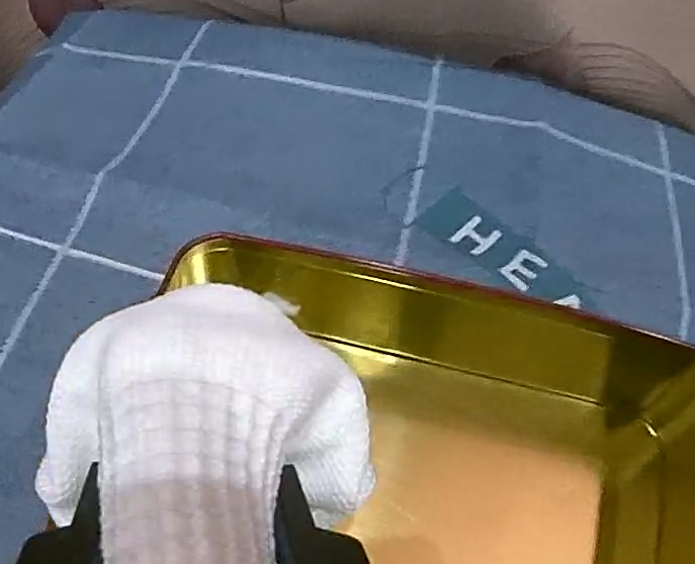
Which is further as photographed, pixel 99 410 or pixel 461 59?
pixel 461 59

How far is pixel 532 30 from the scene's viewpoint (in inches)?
10.95

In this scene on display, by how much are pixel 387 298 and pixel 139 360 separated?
0.087m

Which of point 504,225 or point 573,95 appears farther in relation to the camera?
point 573,95

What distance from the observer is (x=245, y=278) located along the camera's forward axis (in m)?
0.180

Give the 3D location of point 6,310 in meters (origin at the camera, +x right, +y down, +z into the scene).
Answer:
(-0.122, 0.010, 0.200)

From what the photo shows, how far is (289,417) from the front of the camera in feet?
0.358

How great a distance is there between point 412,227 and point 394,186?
0.022 m

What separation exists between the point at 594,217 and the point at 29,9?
34.2 centimetres

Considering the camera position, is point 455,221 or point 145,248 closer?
point 145,248

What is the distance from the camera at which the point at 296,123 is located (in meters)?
0.269

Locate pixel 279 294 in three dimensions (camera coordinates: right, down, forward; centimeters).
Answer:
(-2.0, 0.4, 18.5)

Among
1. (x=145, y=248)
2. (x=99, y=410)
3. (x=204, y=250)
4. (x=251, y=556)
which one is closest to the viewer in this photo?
(x=251, y=556)

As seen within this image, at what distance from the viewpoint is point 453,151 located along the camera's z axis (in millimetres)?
267

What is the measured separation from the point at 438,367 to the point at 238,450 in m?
0.115

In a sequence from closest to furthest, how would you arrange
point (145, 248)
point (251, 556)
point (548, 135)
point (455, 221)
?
point (251, 556)
point (145, 248)
point (455, 221)
point (548, 135)

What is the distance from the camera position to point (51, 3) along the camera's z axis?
327 mm

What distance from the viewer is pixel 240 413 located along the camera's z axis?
0.105m

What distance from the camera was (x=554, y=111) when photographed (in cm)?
28.8

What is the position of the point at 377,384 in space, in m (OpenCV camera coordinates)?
(0.010, 0.033, 0.199)

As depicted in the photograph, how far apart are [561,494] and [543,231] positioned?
0.106 m

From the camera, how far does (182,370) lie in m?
0.108

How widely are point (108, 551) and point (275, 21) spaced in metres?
0.285
